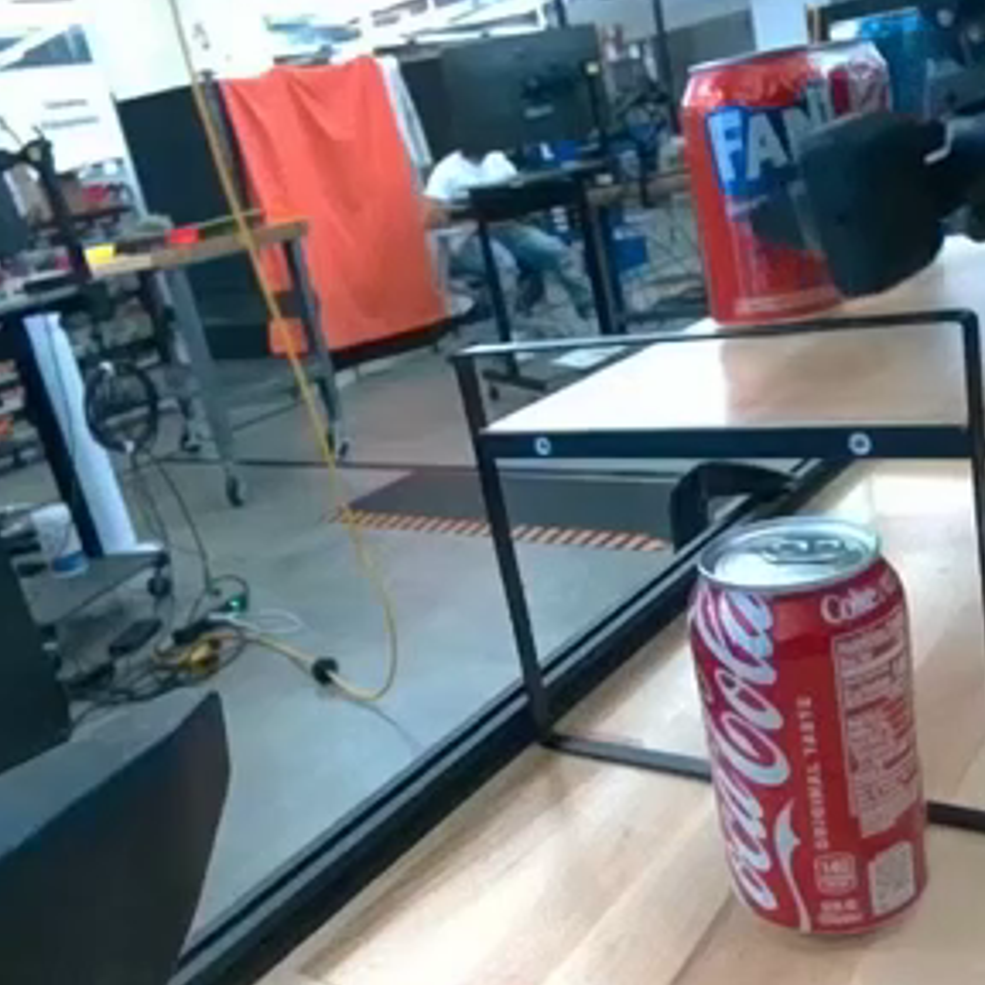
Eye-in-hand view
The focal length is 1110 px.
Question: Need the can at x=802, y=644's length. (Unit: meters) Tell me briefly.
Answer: 0.130 m or so.

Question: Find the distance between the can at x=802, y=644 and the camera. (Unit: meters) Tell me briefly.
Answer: I'd estimate 0.317 m.

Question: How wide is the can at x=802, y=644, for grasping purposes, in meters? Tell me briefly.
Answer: Best guess: 0.062 m.

